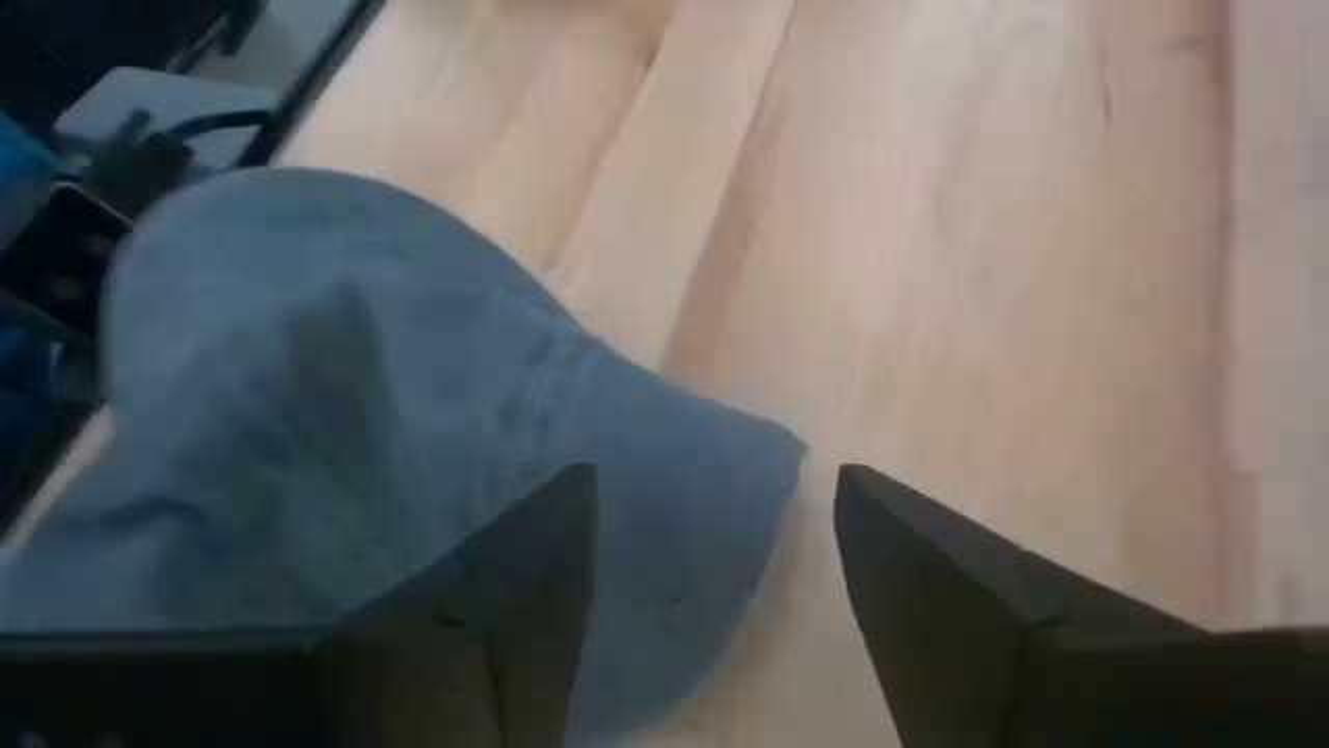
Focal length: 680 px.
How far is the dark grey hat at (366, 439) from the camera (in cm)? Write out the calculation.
True span ≈ 16.5 cm
Edge pixels: (110, 389), (780, 521)
Span in the image = sqrt((780 - 110)^2 + (521 - 389)^2) = 683 px
Depth = focal length * true span / span in the image = 680 * 16.5 / 683 = 16.4 cm
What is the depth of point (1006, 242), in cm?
19.3
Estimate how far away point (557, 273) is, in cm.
22.5
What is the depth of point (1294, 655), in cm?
3.9
